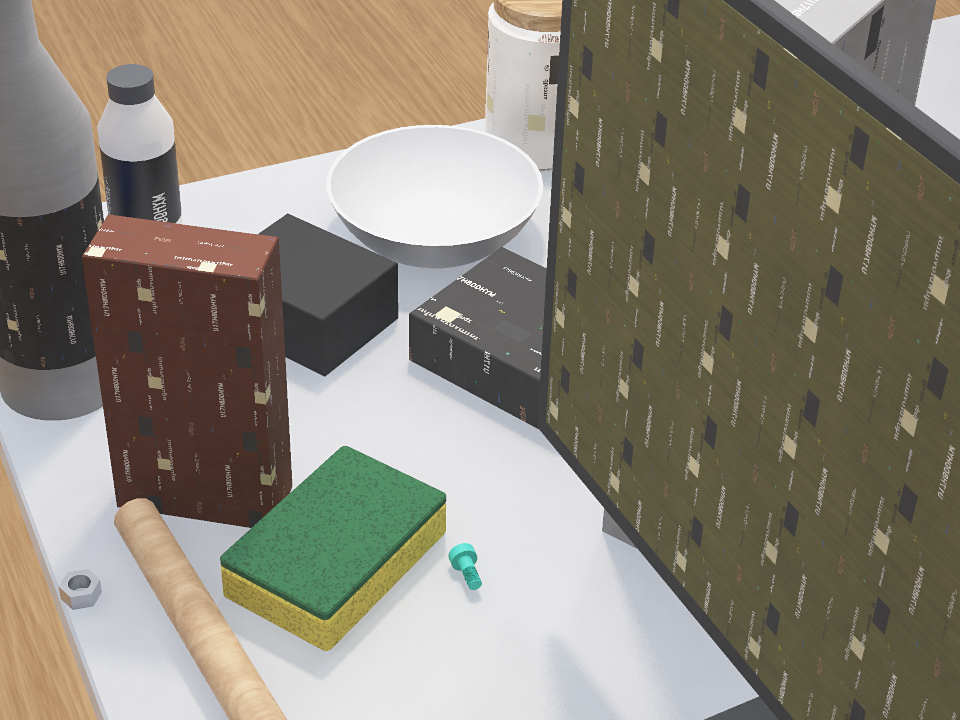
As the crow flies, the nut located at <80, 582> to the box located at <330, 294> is 24.7 centimeters.
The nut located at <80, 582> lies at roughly 99.9 centimeters from the camera.
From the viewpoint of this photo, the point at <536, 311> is 114.0 centimeters away.
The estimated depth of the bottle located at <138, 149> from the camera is 119.3 centimeters.
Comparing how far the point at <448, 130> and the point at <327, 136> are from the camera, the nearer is the point at <448, 130>.
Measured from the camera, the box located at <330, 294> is 113.7 centimeters away.
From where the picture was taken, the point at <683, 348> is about 79.4 centimeters away.
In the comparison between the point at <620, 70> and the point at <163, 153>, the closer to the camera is the point at <620, 70>.
